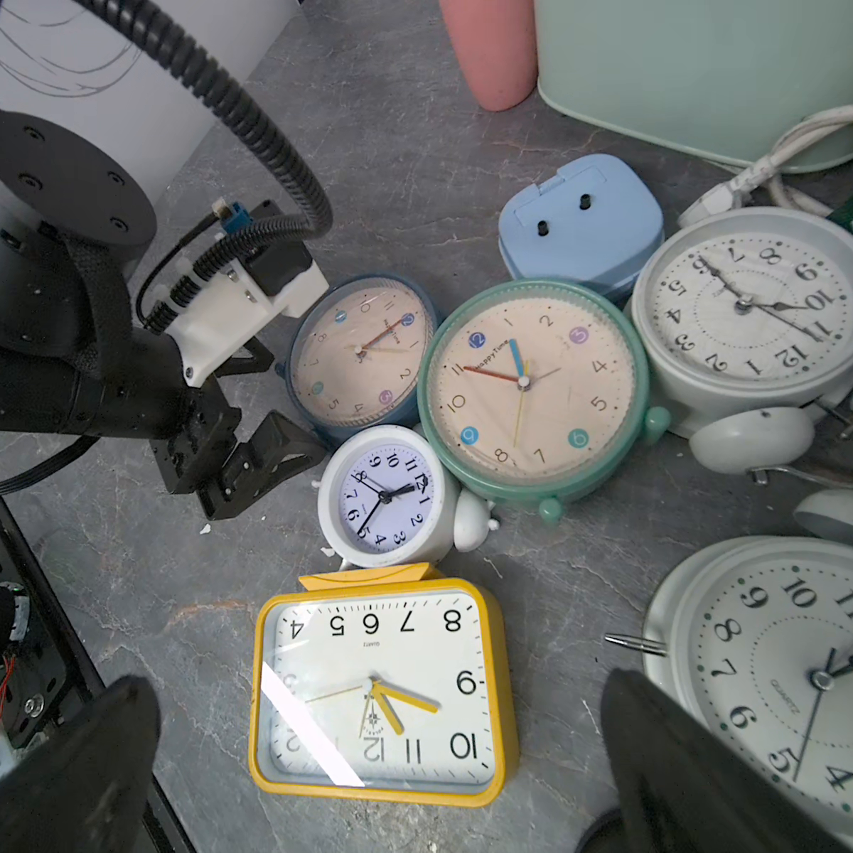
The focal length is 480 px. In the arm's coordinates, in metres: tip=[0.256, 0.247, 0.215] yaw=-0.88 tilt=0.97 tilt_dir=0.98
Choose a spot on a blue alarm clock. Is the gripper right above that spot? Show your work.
Blue alarm clock: pixel (366, 333)
Where the gripper would land: (521, 680)
Error right in the picture ≈ -0.083 m
Error up in the picture ≈ 0.219 m
Picture right, in the arm's axes = (cos(yaw), sin(yaw)) = (cos(-0.88), sin(-0.88)) = (0.637, -0.771)
Picture up, in the arm's axes = (-sin(yaw), cos(yaw)) = (0.771, 0.637)
Move = error right × picture right + error up × picture up = -0.083 × (0.637, -0.771) + 0.219 × (0.771, 0.637) = (0.116, 0.203) m
New position = tip + move = (0.256, 0.247) + (0.116, 0.203) = (0.372, 0.450) m
Distance to move = √(0.116² + 0.203²) = 0.234 m
Lined up (within 0.02 m)? 0.234 ≥ 0.02, so no
